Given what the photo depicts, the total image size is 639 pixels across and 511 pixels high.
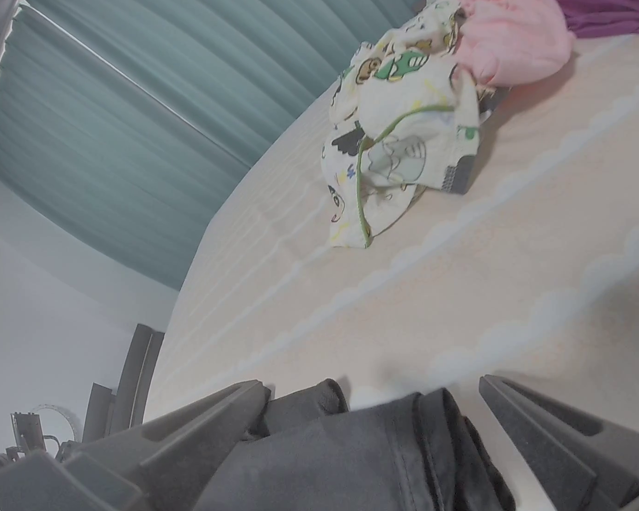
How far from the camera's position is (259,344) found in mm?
254

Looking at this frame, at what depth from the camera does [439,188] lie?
152 mm

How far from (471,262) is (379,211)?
0.285ft

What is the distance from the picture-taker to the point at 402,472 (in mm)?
76

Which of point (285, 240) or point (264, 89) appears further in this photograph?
point (264, 89)

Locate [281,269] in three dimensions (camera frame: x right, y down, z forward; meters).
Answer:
(-0.047, 0.017, 0.298)

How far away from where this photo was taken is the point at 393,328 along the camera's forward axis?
0.450 feet

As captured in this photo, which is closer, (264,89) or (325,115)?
(325,115)

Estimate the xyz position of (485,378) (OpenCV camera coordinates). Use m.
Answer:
(0.063, 0.049, 0.073)

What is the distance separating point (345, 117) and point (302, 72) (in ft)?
4.090

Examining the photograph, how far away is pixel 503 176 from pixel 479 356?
0.116 metres

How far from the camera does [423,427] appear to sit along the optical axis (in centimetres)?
8.3

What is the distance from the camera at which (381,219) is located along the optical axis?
18.5cm

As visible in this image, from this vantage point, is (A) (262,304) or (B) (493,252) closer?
(B) (493,252)

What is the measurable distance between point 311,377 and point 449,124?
0.203 m

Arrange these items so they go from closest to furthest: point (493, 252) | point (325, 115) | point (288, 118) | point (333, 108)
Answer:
point (493, 252), point (333, 108), point (325, 115), point (288, 118)

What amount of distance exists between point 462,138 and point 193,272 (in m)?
1.060

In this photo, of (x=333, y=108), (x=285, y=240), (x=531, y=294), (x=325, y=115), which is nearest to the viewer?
(x=531, y=294)

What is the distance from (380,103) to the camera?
0.515 ft

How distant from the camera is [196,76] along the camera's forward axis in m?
1.139

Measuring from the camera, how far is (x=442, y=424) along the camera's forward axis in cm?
7.8

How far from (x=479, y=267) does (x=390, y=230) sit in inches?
3.18

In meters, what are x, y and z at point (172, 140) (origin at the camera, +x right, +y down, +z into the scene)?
(-0.982, -0.736, 1.394)
